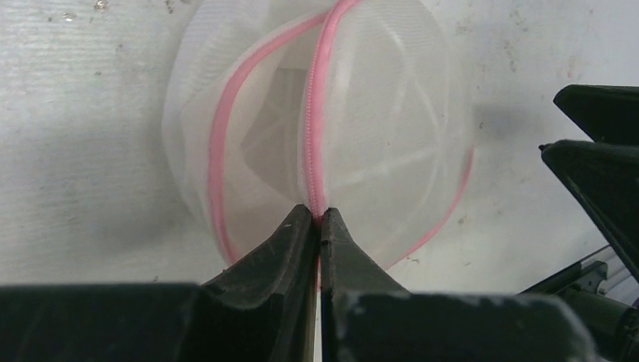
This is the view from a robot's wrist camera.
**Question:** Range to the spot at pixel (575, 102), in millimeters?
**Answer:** The camera is 231 mm from the spot at pixel (575, 102).

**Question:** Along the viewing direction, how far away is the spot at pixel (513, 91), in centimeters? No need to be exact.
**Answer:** Its depth is about 35 cm.

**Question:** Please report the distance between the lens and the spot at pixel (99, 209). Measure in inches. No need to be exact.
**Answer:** 7 in.

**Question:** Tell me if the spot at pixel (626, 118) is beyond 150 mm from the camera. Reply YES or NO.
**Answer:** YES

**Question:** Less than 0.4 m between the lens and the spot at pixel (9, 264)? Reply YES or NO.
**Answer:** YES

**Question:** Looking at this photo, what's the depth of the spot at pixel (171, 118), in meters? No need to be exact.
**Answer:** Close to 0.19 m.

